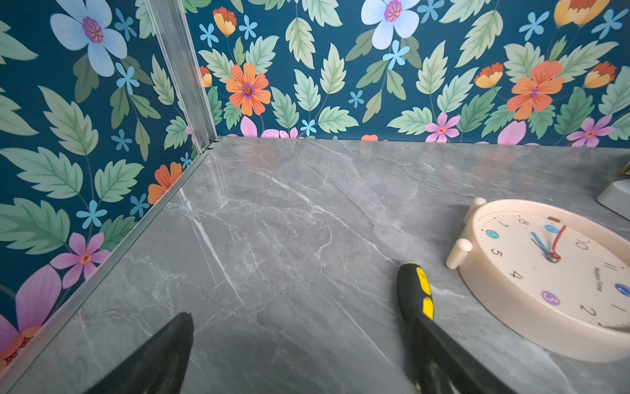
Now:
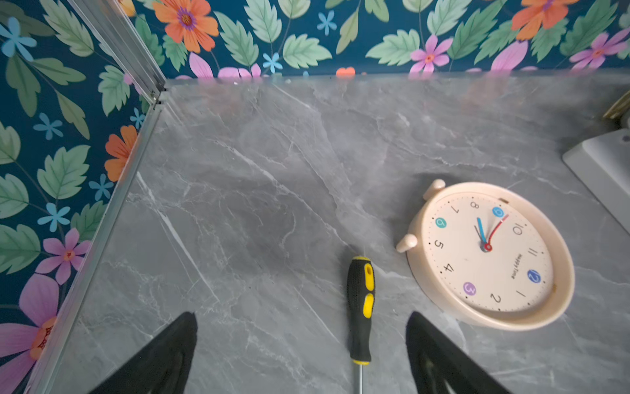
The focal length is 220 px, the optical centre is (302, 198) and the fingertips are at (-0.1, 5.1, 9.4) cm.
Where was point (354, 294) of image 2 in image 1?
[408, 298]
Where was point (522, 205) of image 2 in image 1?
[578, 222]
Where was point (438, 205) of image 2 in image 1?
[484, 219]
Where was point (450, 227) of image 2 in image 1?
[503, 238]
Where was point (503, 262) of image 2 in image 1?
[579, 273]
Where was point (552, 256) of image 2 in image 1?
out of view
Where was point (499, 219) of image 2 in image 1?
[556, 234]
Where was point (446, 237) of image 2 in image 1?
[503, 247]
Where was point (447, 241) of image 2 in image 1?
[505, 250]
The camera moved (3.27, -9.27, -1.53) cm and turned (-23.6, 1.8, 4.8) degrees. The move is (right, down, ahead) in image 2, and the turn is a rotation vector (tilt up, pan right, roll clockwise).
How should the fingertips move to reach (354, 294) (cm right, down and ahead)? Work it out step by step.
Match in image 1: (408, 298)
Lens distortion: small
Corrected for the turn = (408, 298) rotated by (23.6, -1.8, -4.8) degrees = (395, 193)
Shift in y = 193 - 294 = -101 px
Pixels from centre = 193 - 198 = -5 px
Depth = (focal length · move down - pixels from centre · move ahead) / shift = (220 · (-9.27) - (-5) · (-1.53)) / (-101) = (-2039.4 - 7.65) / (-101) = -2047.05 / (-101) = 20.3 cm
Right of the camera ≈ 4.8 cm
Down from the camera ≈ 8.2 cm
Offset = (right, down, depth) - fingertips = (4.8, 8.2, 20.3) - (-0.1, 5.1, 9.4) = (4.9, 3.1, 10.9) cm
Between the fingers? no
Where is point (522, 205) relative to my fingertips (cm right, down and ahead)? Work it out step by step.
Match in image 1: (578, 222)
Lens distortion: small
Corrected for the turn = (578, 222) rotated by (23.6, -1.8, -4.8) degrees = (575, 106)
Shift in y = 106 - 205 = -99 px
Pixels from centre = 106 - 198 = -92 px
Depth = (focal length · move down - pixels from centre · move ahead) / shift = (220 · (-9.27) - (-92) · (-1.53)) / (-99) = (-2039.4 - 140.76) / (-99) = -2180.16 / (-99) = 22.0 cm
Right of the camera = (x - centre x) · depth / focal length = (522 - 302) · 22.0 / 220 = 22.0 cm
Down from the camera = (y - centre y) · depth / focal length = (205 - 198) · 22.0 / 220 = 0.7 cm
Offset = (right, down, depth) - fingertips = (22.0, 0.7, 22.0) - (-0.1, 5.1, 9.4) = (22.1, -4.4, 12.6) cm
Between the fingers? no
